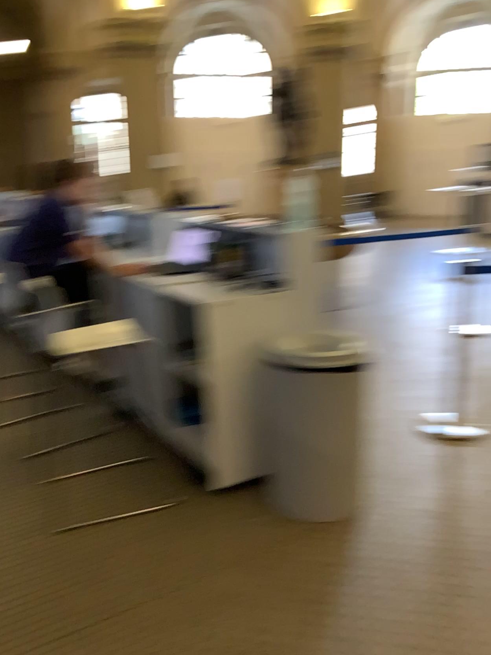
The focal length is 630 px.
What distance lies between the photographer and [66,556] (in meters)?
2.46

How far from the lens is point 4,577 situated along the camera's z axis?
2.35 metres

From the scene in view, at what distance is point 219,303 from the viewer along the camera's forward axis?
2.81 meters

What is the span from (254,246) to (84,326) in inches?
44.8

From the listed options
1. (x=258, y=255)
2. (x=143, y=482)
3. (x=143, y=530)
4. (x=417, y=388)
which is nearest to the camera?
(x=143, y=530)

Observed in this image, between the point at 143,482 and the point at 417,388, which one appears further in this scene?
the point at 417,388

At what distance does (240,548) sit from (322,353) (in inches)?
33.1

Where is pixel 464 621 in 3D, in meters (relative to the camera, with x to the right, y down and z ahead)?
(0.72, 0.96, 2.09)

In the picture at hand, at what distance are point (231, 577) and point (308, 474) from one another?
535 mm

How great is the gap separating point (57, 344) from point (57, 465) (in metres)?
0.88

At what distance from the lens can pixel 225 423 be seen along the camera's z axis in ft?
9.31

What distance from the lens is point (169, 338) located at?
3.37 m

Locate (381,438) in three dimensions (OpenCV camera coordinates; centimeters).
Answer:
(75, 61, 347)

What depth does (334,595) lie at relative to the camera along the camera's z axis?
7.29 feet

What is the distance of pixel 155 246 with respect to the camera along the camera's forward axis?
170 inches

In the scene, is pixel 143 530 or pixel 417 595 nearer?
pixel 417 595

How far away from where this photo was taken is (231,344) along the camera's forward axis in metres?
2.79

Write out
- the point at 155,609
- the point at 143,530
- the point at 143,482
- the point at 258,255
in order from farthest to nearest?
the point at 258,255, the point at 143,482, the point at 143,530, the point at 155,609

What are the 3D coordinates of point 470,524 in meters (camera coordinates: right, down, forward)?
(0.94, 0.82, 2.63)

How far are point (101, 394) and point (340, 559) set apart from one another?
2155 mm

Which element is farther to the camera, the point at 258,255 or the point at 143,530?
the point at 258,255

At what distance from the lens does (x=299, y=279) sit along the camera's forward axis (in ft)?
9.91

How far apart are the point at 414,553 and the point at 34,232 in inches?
92.0
